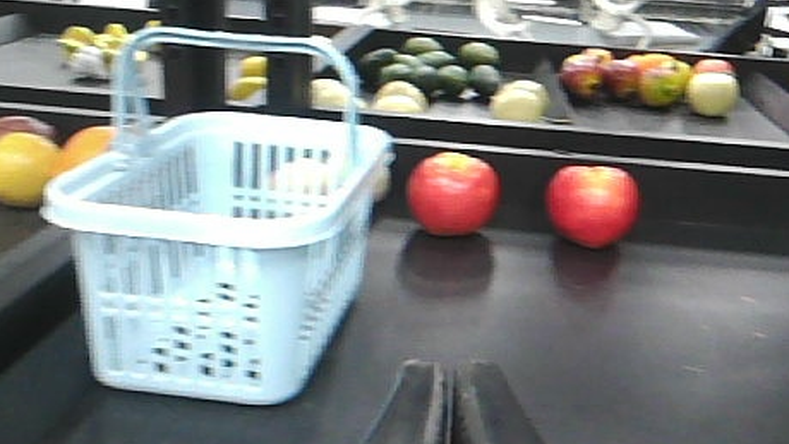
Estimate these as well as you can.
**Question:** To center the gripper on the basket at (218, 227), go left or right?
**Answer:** left

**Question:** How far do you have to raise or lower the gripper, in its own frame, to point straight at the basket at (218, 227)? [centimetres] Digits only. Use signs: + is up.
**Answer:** -12.6

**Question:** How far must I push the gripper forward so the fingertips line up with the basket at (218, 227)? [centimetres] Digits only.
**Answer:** 39.2

